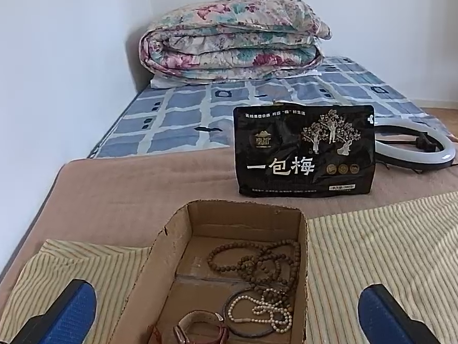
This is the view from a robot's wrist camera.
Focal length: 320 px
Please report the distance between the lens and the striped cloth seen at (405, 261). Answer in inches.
15.0 in
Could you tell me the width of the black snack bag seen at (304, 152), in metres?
0.151 m
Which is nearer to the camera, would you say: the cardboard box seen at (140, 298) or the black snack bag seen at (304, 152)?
the cardboard box
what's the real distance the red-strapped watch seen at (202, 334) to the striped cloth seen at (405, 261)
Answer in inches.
11.2 in
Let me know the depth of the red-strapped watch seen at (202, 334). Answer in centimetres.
33.0 cm
